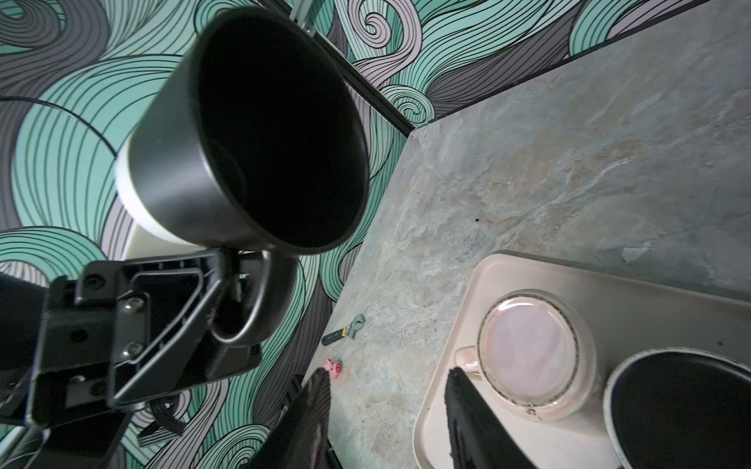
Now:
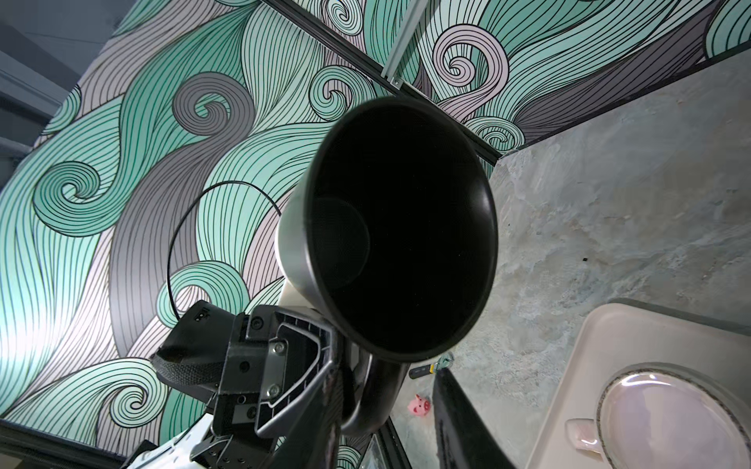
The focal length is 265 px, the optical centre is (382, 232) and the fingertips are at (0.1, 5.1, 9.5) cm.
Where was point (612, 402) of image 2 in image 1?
[489, 326]
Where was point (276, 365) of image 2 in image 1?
[133, 323]
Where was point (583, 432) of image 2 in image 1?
[467, 357]
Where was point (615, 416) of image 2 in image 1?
[491, 336]
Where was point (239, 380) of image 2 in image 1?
[72, 352]
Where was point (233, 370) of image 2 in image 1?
[60, 342]
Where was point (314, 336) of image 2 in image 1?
[191, 268]
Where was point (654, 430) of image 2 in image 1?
[517, 342]
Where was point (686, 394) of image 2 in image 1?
[539, 308]
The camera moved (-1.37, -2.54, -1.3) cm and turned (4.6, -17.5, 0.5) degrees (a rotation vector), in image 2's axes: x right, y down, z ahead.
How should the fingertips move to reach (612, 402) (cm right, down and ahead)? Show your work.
In image 1: (489, 326)
Lens distortion: small, but non-square pixels can throw off triangulation
Depth: about 19.0 cm
Right of the camera: about 16.6 cm
Down from the camera: about 11.5 cm
Offset = (right, down, depth) - fingertips = (16.6, 11.5, 19.0) - (0.1, 5.1, 9.5) = (16.5, 6.4, 9.5) cm
Between the fingers? no
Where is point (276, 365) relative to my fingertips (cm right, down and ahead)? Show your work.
In image 1: (133, 323)
Lens distortion: small, but non-square pixels can throw off triangulation
Depth: about 15.9 cm
Right of the camera: about -6.4 cm
Down from the camera: about 7.5 cm
Offset = (right, down, depth) - fingertips = (-6.4, 7.5, 15.9) - (0.1, 5.1, 9.5) = (-6.5, 2.4, 6.4) cm
Between the fingers? no
